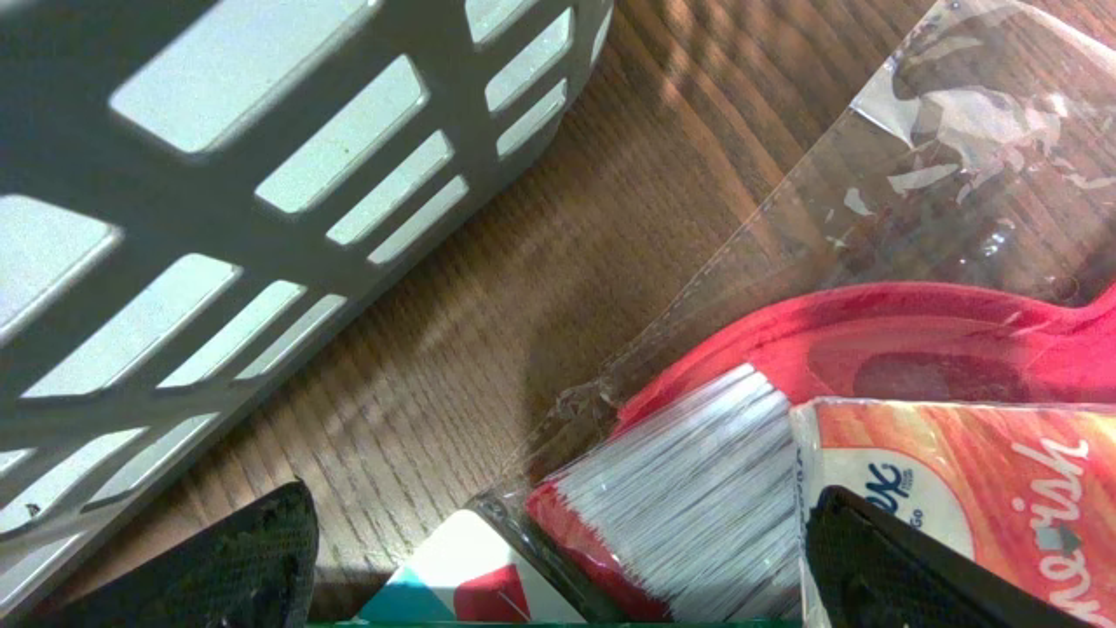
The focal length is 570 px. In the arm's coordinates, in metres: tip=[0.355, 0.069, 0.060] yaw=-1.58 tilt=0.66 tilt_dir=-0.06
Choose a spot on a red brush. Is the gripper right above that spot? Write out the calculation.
Red brush: pixel (884, 341)
Spot straight below the gripper: (548, 481)
Offset right in the image ≈ 0.093 m
Offset up in the image ≈ 0.039 m
Image right, in the arm's axes = (cos(yaw), sin(yaw)) = (cos(-1.58), sin(-1.58)) = (-0.009, -1.000)
Image up, in the arm's axes = (-sin(yaw), cos(yaw)) = (1.000, -0.009)
Move = offset right × image right + offset up × image up = 0.093 × (-0.009, -1.000) + 0.039 × (1.000, -0.009) = (0.038, -0.093) m
New position = tip + move = (0.355, 0.069) + (0.038, -0.093) = (0.393, -0.024) m
Distance to move = √(0.038² + (-0.093)²) = 0.100 m
Lined up (within 0.02 m)? 0.100 ≥ 0.02, so no
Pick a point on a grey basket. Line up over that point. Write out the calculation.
Grey basket: pixel (253, 145)
Spot straight below the gripper: (548, 481)
Offset right in the image ≈ -0.036 m
Offset up in the image ≈ 0.045 m
Image right, in the arm's axes = (cos(yaw), sin(yaw)) = (cos(-1.58), sin(-1.58)) = (-0.009, -1.000)
Image up, in the arm's axes = (-sin(yaw), cos(yaw)) = (1.000, -0.009)
Move = offset right × image right + offset up × image up = -0.036 × (-0.009, -1.000) + 0.045 × (1.000, -0.009) = (0.045, 0.036) m
New position = tip + move = (0.355, 0.069) + (0.045, 0.036) = (0.400, 0.105) m
Distance to move = √(0.045² + 0.036²) = 0.058 m
Lined up before moving (within 0.02 m)? 0.058 ≥ 0.02, so no
